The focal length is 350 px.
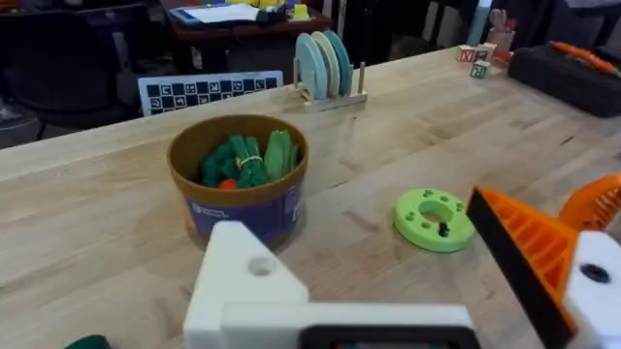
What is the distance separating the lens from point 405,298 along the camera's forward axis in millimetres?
330

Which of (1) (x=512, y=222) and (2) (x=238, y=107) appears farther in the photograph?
(2) (x=238, y=107)

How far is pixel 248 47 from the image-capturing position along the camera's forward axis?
1.542 meters

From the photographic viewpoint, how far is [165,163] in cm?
48.7

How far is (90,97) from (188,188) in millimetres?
1345

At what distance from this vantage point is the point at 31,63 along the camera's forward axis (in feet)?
4.367

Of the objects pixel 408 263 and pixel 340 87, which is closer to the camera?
pixel 408 263

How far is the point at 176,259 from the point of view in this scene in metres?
0.357

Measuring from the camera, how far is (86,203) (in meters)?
0.417

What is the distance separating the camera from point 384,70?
0.805 metres

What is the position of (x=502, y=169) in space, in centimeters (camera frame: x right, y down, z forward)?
(28.0, -1.3, 50.9)

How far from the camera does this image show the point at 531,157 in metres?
0.536

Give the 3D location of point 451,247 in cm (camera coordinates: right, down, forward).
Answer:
(15.0, 7.2, 36.8)

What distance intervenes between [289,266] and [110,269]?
0.571ft

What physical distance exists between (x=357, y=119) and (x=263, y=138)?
0.255 metres

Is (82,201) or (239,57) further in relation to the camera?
(239,57)

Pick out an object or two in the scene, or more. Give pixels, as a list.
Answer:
- green disc [434, 218]

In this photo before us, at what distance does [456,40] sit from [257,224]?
2.504m
